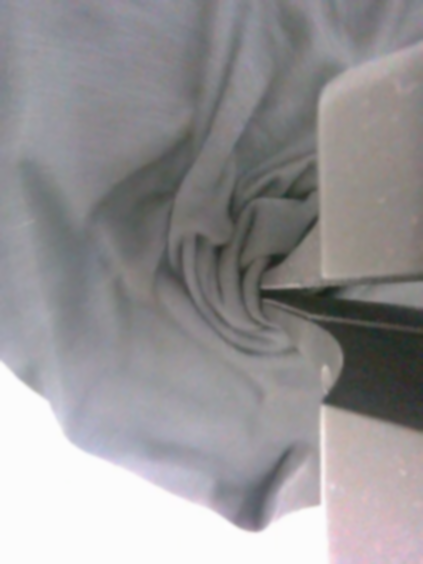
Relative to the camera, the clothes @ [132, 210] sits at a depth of 0.135 meters.
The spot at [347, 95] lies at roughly 0.032 meters from the camera.
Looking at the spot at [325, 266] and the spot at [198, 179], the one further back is the spot at [198, 179].
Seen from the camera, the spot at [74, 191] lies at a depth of 0.124 meters.
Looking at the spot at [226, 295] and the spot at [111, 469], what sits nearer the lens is the spot at [226, 295].
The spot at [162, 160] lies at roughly 0.131 meters from the camera.
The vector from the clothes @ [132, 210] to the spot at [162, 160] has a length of 0.022 meters.
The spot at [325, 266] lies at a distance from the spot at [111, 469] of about 0.222 meters.
